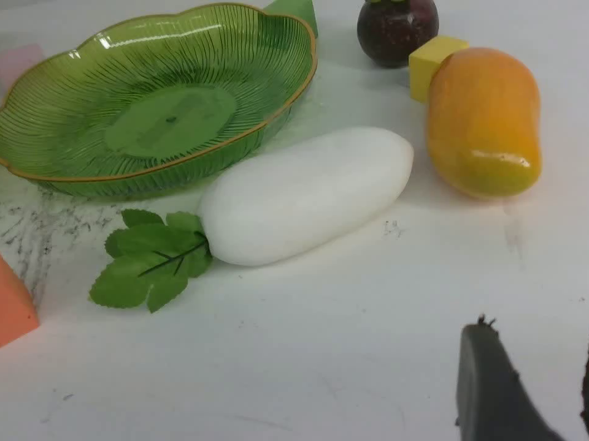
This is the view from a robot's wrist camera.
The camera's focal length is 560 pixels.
Based on this photo, what's the distance between the radish at (306, 192) and the point at (342, 303)?
5.9 centimeters.
Estimate the distance from the camera to the point at (353, 92).
42.8 centimeters.
how far is the point at (351, 196) from the point at (308, 403) in real life
10.5 centimeters.
